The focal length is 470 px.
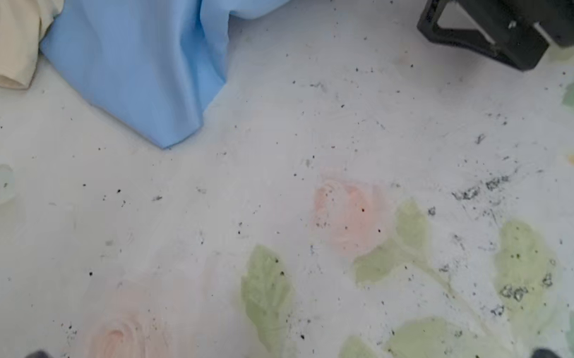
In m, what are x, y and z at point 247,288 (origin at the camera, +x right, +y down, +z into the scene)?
(-0.023, 0.057, 0.283)

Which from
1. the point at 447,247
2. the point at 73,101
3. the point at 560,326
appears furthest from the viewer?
the point at 73,101

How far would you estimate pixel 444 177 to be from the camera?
0.277 m

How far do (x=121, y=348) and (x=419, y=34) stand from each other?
0.263 m

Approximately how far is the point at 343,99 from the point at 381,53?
4.2 centimetres

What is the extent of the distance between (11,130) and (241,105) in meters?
0.191

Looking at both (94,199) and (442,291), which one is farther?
(94,199)

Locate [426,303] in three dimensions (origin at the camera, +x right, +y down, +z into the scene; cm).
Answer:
(7.2, 5.9, 25.7)

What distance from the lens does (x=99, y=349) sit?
0.293 metres

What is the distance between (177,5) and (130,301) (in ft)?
0.581

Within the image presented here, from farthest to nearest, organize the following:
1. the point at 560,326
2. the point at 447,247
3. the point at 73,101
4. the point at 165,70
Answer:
the point at 73,101 → the point at 165,70 → the point at 447,247 → the point at 560,326

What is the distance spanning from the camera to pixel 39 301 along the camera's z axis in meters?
0.314

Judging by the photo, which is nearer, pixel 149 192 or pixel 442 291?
pixel 442 291

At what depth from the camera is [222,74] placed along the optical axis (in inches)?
13.29

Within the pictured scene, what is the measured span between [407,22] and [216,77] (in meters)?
0.141

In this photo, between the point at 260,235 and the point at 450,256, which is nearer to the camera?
the point at 450,256

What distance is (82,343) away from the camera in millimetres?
297

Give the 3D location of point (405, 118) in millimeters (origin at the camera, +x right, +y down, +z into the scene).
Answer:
(75, -37, 296)

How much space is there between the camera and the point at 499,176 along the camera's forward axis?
270 millimetres

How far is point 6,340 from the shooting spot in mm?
311

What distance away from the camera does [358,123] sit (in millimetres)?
304

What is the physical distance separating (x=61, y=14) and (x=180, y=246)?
20.5cm

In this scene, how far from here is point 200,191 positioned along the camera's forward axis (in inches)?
12.40
